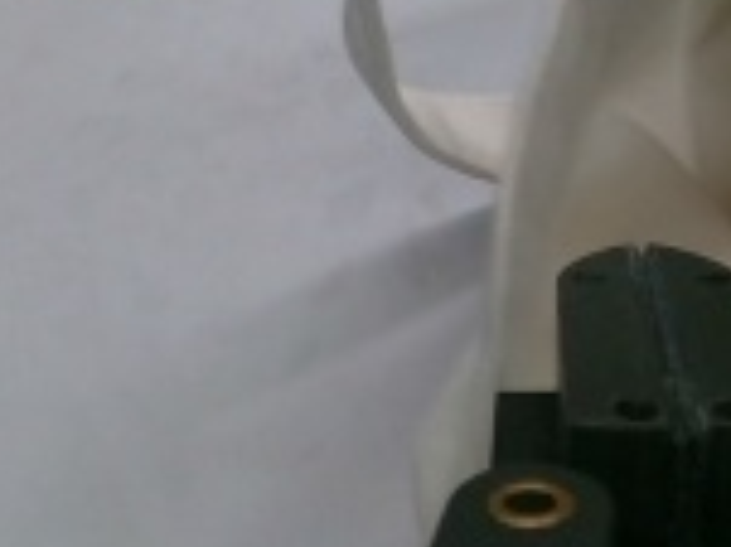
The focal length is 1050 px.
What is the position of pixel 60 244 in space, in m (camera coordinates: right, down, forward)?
(-0.075, -0.007, 0.279)

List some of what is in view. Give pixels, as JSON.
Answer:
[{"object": "tote", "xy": [670, 60]}]

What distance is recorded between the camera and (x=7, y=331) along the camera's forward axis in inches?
10.35

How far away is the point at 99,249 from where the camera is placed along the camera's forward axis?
0.903 feet

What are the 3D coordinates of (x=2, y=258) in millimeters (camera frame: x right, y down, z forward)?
(-89, -4, 279)

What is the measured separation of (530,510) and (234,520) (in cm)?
15.5

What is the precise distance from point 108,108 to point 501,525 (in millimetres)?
265

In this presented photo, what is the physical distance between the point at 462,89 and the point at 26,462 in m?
0.145

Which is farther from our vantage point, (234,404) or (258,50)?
(258,50)

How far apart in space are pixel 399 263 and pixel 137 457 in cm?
7.3

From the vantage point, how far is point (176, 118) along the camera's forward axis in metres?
0.305

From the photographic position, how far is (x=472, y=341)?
0.771 feet

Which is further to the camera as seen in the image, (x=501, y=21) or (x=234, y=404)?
(x=501, y=21)

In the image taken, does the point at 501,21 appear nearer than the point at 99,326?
No

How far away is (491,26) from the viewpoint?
1.016ft

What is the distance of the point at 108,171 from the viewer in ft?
0.965

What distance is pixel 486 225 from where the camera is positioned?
0.843 ft

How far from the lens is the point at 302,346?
24.3 cm
